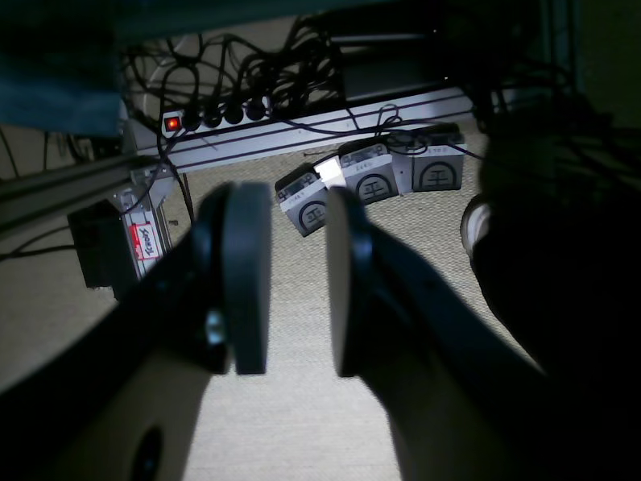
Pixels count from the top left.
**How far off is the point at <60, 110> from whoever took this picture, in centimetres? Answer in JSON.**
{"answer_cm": 18.1}

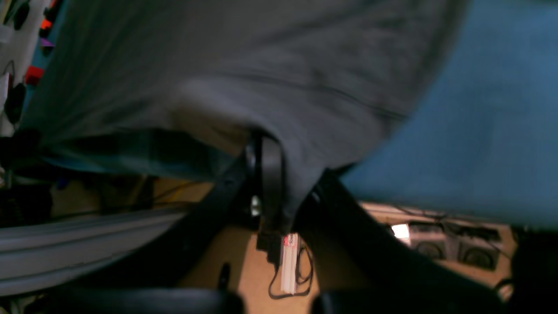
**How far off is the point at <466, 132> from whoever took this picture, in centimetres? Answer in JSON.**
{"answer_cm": 17.6}

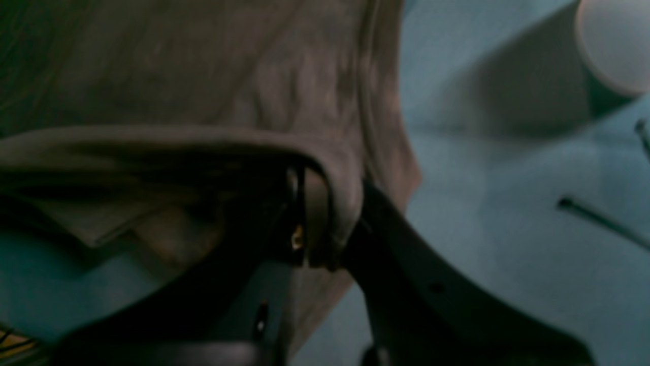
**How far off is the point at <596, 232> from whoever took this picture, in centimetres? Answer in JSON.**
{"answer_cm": 18.2}

